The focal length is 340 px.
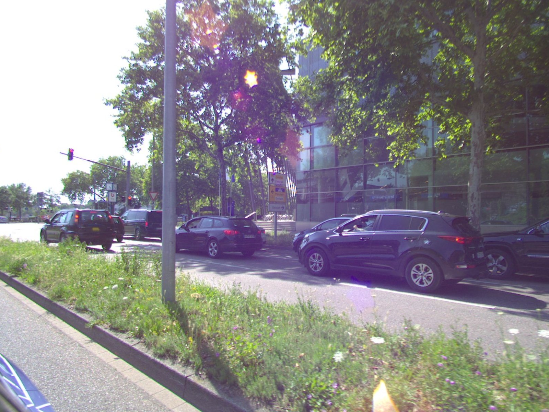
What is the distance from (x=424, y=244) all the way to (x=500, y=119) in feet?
44.2

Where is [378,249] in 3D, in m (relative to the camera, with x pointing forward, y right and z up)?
(7.41, 2.28, -0.91)

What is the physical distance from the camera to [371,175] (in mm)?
37080

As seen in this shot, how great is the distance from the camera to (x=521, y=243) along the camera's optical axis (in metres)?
8.25

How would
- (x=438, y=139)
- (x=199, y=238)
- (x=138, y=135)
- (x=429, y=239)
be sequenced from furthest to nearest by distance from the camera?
(x=138, y=135) → (x=438, y=139) → (x=199, y=238) → (x=429, y=239)

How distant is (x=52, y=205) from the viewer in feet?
267

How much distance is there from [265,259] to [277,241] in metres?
5.60

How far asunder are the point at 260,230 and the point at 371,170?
24.1 meters

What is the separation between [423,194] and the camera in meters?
67.3

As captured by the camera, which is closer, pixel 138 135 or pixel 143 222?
pixel 143 222

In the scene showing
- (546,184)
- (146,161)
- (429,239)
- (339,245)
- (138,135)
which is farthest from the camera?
(146,161)

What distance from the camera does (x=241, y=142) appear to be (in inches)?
917

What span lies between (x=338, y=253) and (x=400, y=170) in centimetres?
2682

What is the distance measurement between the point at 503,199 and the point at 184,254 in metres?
18.3

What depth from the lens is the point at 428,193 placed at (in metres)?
66.6

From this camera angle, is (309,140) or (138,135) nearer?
(138,135)

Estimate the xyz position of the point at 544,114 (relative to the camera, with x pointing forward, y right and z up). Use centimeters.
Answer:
(1321, 1075, 354)

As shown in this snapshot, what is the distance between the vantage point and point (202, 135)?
2487 centimetres

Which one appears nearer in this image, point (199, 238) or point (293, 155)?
point (199, 238)

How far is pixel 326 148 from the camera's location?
114 ft

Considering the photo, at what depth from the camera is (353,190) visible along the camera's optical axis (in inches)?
1048

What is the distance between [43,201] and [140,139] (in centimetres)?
7321

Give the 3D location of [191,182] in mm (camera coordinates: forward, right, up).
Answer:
(51532, -12374, 3377)
